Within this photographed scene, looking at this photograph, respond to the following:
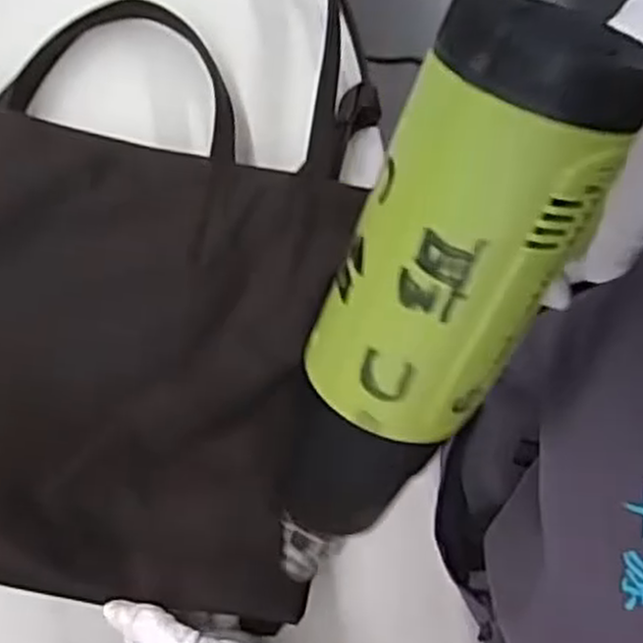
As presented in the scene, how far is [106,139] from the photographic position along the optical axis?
1.639 feet

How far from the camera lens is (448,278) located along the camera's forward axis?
265mm

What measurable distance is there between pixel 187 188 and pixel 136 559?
0.755 ft

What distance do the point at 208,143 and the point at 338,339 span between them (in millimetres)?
253

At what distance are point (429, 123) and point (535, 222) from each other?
45mm

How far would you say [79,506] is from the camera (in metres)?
0.425

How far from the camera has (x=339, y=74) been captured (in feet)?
1.867

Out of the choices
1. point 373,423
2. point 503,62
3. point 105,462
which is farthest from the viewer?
point 105,462

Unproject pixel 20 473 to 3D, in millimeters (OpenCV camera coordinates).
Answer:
(-173, 87, 421)

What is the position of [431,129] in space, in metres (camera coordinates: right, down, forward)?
(0.033, -0.059, 0.250)

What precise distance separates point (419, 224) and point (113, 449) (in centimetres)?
26.1

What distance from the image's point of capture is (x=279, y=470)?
1.508ft

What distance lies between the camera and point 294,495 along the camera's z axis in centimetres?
45.5

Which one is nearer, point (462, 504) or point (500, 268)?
point (500, 268)

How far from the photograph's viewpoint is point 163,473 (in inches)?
17.53

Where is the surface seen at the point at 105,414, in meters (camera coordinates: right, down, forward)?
(-0.130, 0.056, 0.447)

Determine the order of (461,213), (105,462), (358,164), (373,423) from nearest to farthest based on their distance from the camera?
1. (461,213)
2. (373,423)
3. (105,462)
4. (358,164)

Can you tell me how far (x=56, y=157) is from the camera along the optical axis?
0.488m

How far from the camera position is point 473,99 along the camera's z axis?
0.239 meters

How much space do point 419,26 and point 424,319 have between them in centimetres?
140.9

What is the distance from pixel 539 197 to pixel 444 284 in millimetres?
40

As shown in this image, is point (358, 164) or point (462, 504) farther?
point (358, 164)
